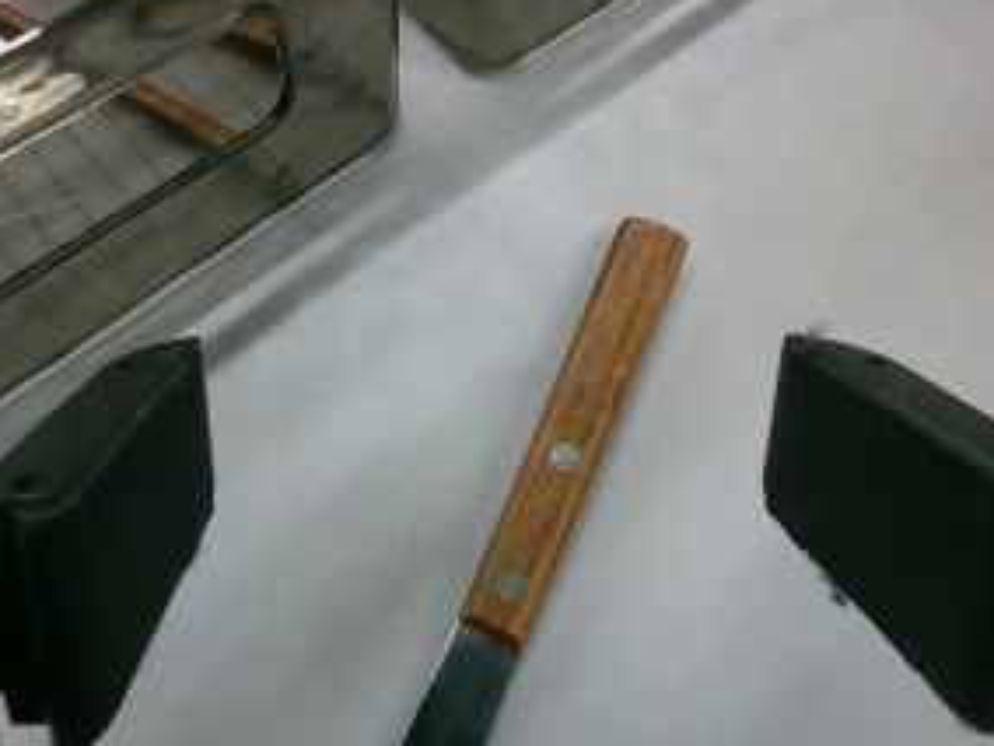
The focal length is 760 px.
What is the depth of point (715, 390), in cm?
17.1
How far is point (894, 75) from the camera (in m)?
0.215
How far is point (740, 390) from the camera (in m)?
0.171
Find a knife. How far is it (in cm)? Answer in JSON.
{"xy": [649, 246], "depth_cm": 17.3}
